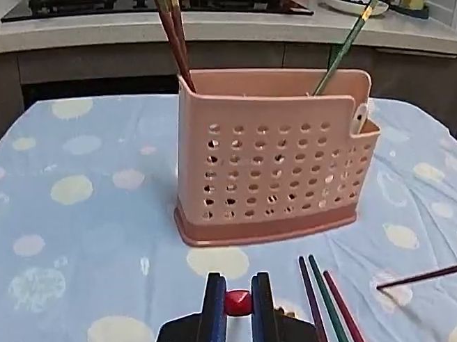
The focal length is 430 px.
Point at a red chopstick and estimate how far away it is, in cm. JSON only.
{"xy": [350, 322], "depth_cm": 32.2}
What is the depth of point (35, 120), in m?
0.55
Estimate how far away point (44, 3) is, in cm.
93.3
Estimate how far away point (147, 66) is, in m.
0.89
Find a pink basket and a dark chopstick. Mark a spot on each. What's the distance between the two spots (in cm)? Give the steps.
Pink basket: pixel (269, 156), depth ≈ 35.2 cm
Dark chopstick: pixel (315, 310), depth ≈ 33.1 cm
Difference across the image ≈ 13.0 cm
Depth difference = 35.2 - 33.1 = 2.1 cm
Distance = sqrt(difference across the image^2 + depth difference^2) = sqrt(13.0^2 + 2.1^2) = 13.2 cm
